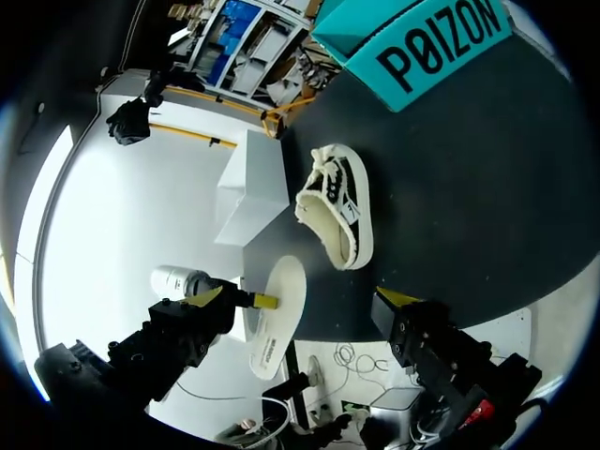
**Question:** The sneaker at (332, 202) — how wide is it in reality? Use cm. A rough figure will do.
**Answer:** 14

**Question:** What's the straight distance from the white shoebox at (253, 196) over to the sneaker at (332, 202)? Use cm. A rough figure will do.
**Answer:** 28

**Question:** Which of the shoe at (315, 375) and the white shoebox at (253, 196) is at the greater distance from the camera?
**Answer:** shoe

